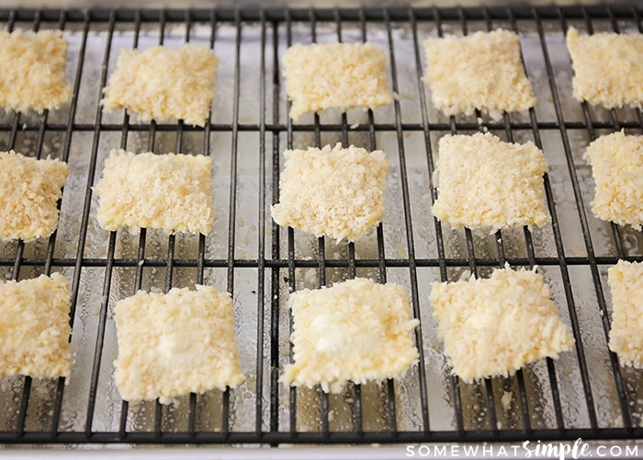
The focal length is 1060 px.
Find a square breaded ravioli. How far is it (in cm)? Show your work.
Location: (497, 323)
Endpoints: (438, 323), (569, 330)
Size in the image = √((569 - 438)² + (330 - 323)²) = 131 px
Physical size ≈ 5.2 cm
Depth = focal length · physical size / size in the image = 1060 · 5.2 / 131 = 42.1 cm
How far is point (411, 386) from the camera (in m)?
0.444
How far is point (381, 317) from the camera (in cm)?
42.5
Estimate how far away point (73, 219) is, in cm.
48.5
